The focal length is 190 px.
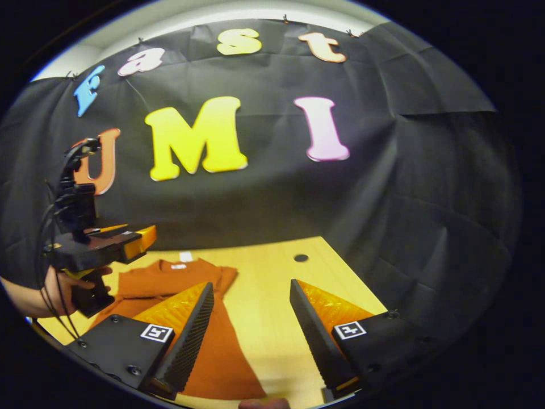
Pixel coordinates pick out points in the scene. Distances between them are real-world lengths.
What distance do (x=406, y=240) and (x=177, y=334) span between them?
35.45 inches

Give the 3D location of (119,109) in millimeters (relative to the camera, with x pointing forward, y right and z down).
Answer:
(434, -599, -455)

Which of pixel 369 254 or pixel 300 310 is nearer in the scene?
pixel 300 310

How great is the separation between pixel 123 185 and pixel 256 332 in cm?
71.7

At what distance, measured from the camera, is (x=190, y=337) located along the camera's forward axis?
6.5 centimetres

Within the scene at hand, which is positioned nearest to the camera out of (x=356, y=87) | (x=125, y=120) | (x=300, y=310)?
(x=300, y=310)

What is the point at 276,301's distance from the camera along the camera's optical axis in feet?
1.361

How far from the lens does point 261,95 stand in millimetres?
575

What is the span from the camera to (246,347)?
0.264m

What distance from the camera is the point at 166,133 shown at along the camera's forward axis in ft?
1.731

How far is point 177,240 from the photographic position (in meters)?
0.673

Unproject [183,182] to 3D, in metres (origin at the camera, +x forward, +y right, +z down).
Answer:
(0.584, -0.314, -0.093)

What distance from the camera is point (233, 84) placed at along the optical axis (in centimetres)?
54.8

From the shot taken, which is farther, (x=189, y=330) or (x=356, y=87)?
(x=356, y=87)

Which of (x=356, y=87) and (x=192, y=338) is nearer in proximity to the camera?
(x=192, y=338)

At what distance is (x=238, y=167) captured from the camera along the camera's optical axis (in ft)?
2.000

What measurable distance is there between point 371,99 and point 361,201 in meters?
0.579

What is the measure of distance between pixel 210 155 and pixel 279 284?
1.716 feet

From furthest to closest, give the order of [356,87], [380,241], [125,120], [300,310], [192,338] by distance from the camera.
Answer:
[380,241] → [356,87] → [125,120] → [300,310] → [192,338]

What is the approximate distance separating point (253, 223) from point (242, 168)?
0.245 m

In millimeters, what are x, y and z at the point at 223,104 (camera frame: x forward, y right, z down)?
(547, -163, -414)

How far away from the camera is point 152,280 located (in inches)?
16.78

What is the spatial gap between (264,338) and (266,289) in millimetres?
183
